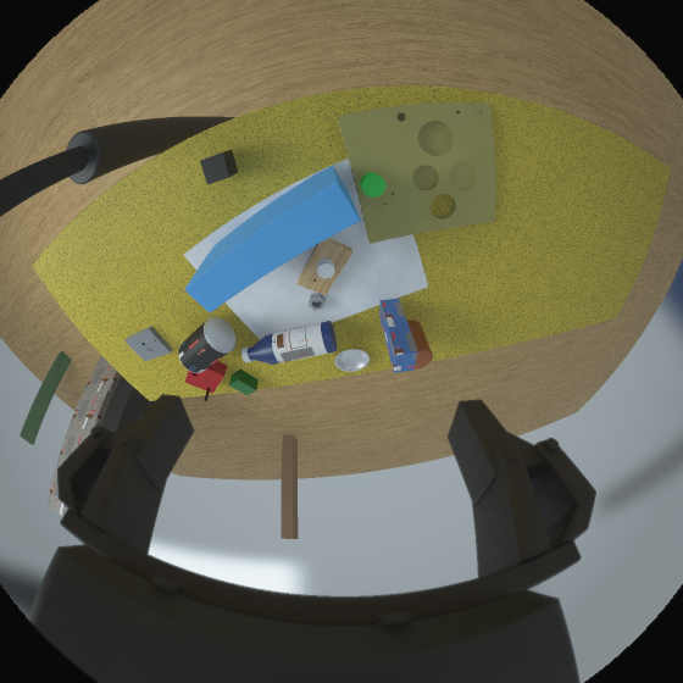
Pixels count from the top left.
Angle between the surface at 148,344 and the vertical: 88 degrees
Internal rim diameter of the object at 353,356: 2.7 inches
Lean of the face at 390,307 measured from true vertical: 0 degrees
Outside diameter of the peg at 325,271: 1.0 inches
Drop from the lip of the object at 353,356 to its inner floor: 0.4 inches
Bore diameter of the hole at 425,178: 1.5 inches
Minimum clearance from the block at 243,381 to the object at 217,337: 3.2 inches
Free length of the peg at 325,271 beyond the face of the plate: 0.6 inches
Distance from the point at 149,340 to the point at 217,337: 8.2 inches
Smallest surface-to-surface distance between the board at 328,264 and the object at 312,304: 0.3 inches
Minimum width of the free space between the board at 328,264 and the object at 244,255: 1.4 inches
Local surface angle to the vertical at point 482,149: 90 degrees
